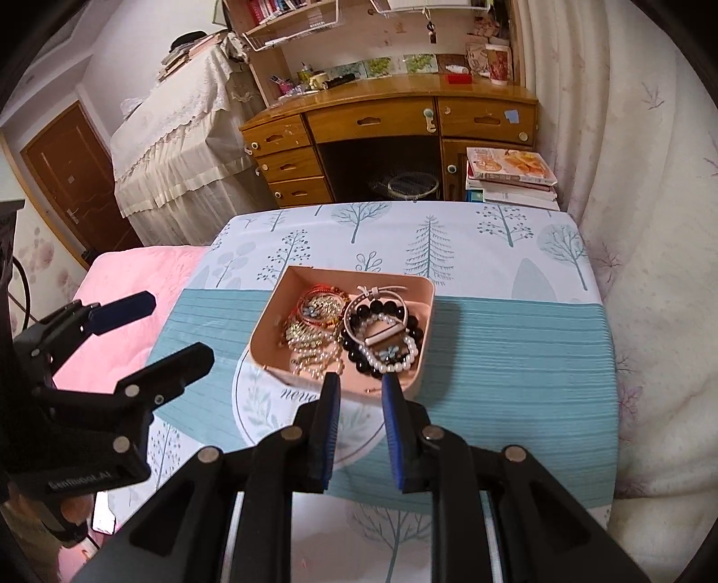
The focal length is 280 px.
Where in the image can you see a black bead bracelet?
[359,354]

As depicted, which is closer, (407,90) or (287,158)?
(407,90)

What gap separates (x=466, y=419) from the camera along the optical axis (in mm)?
226

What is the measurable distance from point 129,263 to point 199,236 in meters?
0.64

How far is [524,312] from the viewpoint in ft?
0.88

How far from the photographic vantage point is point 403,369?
248 mm

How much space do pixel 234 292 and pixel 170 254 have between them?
0.64 m

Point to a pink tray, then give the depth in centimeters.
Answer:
[264, 332], 29.3 centimeters

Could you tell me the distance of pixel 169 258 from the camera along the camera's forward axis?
0.79m

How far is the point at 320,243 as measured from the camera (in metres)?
0.41

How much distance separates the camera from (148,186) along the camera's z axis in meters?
1.25

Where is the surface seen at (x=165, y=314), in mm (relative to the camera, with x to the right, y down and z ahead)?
(-542, 16, 626)

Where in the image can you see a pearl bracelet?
(390,365)

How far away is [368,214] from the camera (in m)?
0.42

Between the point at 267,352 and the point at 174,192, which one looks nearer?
the point at 267,352

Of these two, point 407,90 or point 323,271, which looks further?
point 407,90

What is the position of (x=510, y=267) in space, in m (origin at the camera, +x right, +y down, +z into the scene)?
(0.189, -0.052, 0.306)

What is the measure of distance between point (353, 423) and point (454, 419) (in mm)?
96

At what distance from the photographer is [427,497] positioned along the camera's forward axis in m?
0.20

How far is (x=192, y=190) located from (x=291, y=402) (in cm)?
145.3
